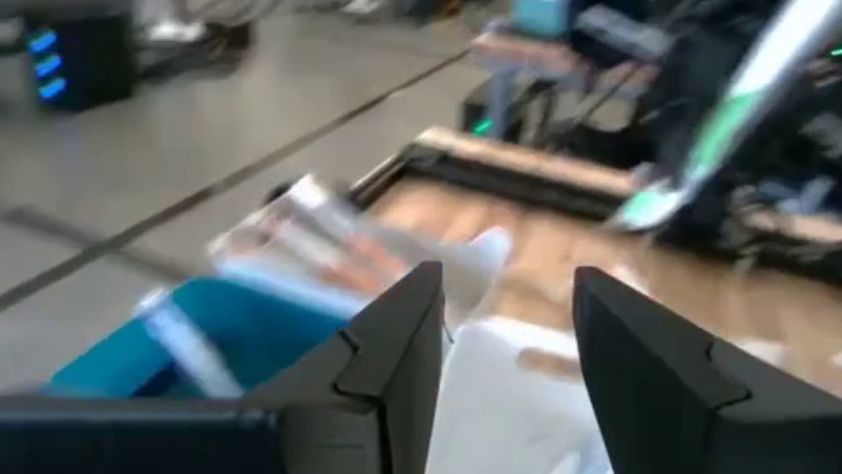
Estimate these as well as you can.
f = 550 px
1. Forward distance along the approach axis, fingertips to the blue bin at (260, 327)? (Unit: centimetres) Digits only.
23.6
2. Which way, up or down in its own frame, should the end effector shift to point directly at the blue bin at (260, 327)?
down
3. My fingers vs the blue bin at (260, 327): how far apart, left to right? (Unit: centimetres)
15.3 left
